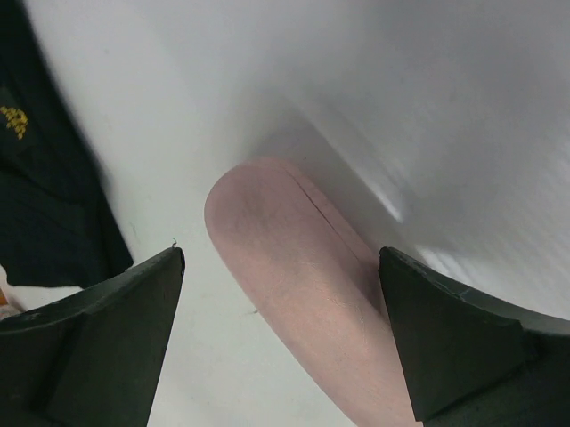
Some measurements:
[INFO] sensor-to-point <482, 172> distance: 12.9cm
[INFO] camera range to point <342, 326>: 14.0cm
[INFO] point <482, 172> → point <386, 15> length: 6.7cm
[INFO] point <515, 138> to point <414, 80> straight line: 4.0cm
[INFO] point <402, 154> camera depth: 14.1cm
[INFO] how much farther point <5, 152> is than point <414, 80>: 14.4cm
